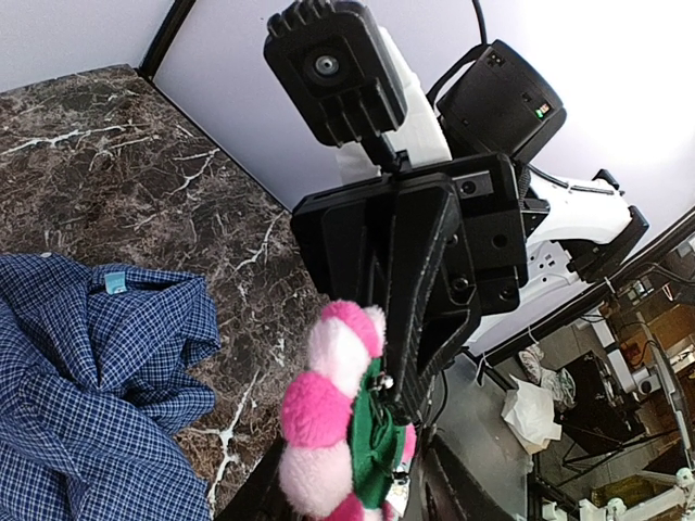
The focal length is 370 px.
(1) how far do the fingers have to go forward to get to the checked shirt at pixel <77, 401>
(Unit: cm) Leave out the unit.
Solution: 8.5
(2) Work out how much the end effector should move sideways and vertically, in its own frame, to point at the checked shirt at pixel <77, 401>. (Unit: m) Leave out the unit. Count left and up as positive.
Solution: 0.192, -0.090
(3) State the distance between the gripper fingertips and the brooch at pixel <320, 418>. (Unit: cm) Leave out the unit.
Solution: 3.6
